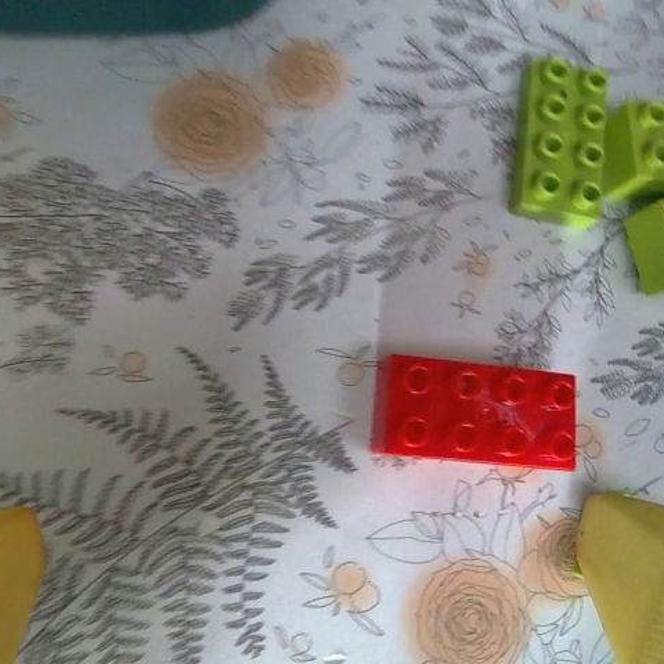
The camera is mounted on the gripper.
you need to point at the shallow dark teal plastic bin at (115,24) - up or down in your camera picture? Answer in a sentence.

As shown by the wrist cam, the gripper reaches the shallow dark teal plastic bin in aim by moving up.

